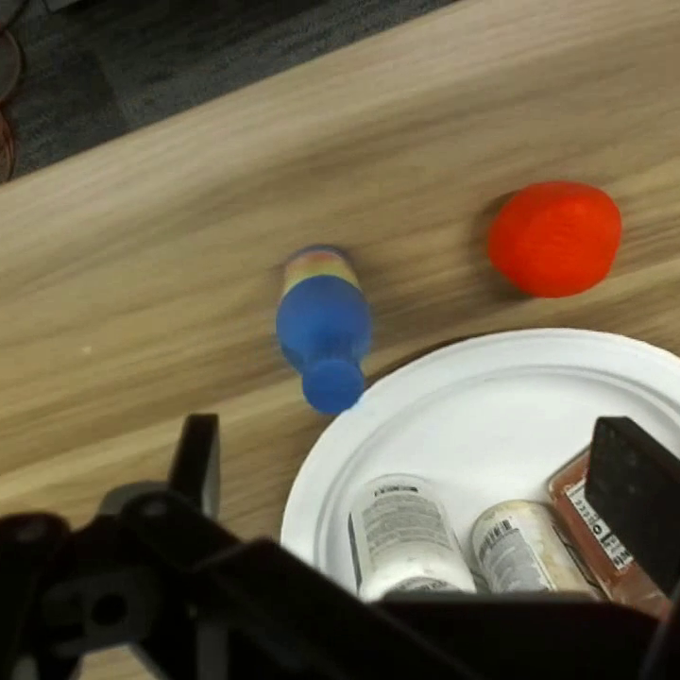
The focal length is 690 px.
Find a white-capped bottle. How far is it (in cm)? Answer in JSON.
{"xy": [400, 532], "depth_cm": 28.2}
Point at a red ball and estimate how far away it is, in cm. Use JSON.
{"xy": [556, 228], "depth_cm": 23.9}
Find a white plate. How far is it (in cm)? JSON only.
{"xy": [476, 418], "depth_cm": 30.9}
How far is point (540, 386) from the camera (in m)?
0.300
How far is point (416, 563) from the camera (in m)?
0.264
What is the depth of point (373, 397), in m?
0.288
